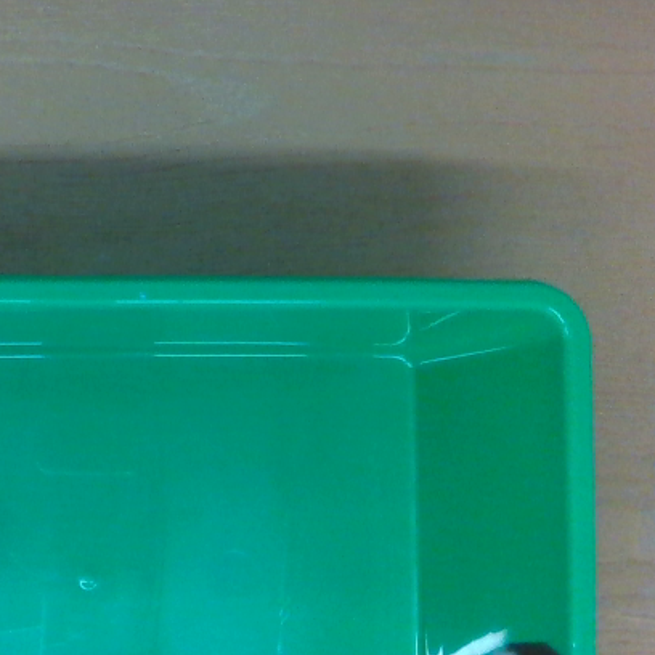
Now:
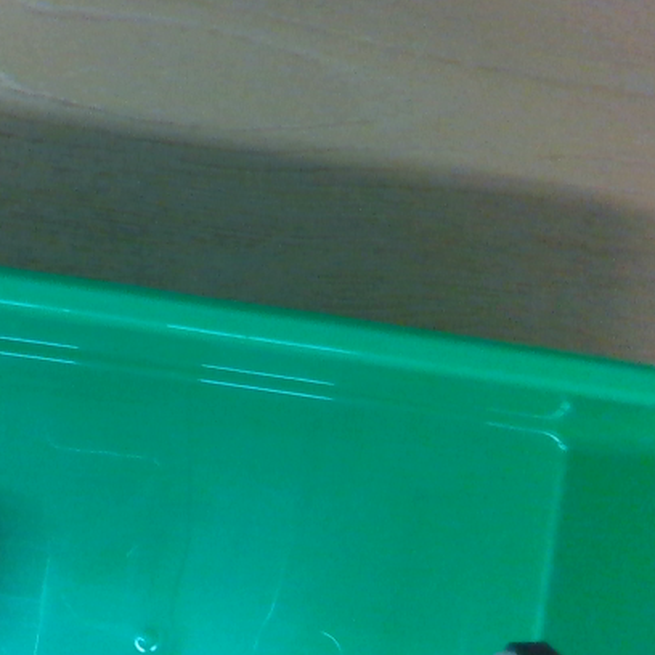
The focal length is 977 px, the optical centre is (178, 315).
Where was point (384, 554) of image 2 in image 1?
[279, 478]
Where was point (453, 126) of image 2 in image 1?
[282, 114]
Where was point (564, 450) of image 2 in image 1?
[410, 366]
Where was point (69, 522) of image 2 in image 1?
[10, 492]
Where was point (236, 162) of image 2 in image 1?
[106, 170]
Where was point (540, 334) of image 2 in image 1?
[380, 277]
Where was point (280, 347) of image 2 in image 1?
[138, 310]
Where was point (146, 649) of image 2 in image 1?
[90, 587]
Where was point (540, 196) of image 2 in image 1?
[362, 163]
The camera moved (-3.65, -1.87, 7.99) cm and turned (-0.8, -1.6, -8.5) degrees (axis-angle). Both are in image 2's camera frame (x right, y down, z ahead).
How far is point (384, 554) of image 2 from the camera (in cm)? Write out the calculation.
Match in image 1: (279, 478)
Lens distortion: small
With the camera's turn undone = (279, 478) rotated by (0.8, 1.6, 8.5) degrees = (282, 480)
Disparity in x = 282 - 384 = -102 px
Pixels from centre = 282 - 178 = 104 px
Depth = (focal length · move right - pixels from centre · move ahead) / disparity = (977 · (-3.65) - 104 · 7.99) / (-102) = (-3566.05 - 830.96) / (-102) = -4397.01 / (-102) = 43.1 cm
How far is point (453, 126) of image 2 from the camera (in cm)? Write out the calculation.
Match in image 1: (282, 114)
Lens distortion: small
With the camera's turn undone = (282, 114) rotated by (0.8, 1.6, 8.5) degrees = (340, 119)
Disparity in x = 340 - 453 = -113 px
Pixels from centre = 340 - 178 = 162 px
Depth = (focal length · move right - pixels from centre · move ahead) / disparity = (977 · (-3.65) - 162 · 7.99) / (-113) = (-3566.05 - 1294.38) / (-113) = -4860.43 / (-113) = 43.0 cm
